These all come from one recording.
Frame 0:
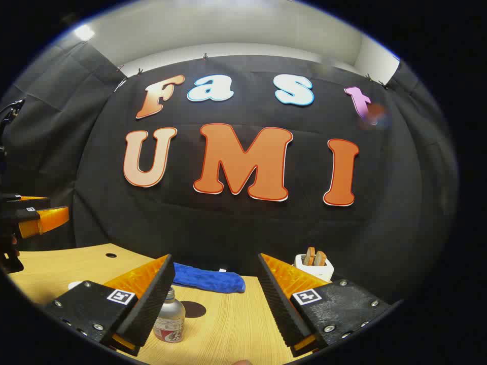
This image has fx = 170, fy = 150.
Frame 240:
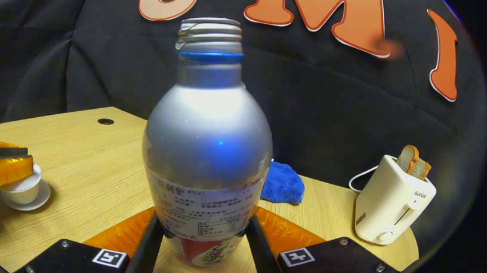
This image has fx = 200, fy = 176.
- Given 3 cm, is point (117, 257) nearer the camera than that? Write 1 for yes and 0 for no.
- 0
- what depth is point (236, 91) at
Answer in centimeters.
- ~7.7 cm
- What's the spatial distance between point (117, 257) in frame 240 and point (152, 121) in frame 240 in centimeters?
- ~7.5 cm
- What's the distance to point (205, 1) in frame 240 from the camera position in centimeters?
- ~33.9 cm
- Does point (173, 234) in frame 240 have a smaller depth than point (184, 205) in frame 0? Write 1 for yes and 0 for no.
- 1
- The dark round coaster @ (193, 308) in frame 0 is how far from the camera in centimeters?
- ~29.3 cm
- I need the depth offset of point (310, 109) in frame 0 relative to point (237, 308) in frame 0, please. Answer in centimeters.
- ~30.8 cm
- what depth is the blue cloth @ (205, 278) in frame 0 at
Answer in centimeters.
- ~45.3 cm
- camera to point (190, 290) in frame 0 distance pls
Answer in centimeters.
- ~39.7 cm
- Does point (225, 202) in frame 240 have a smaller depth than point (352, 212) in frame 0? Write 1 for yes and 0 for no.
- 1
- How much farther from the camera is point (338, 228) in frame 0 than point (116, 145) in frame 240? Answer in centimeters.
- 17.5 cm
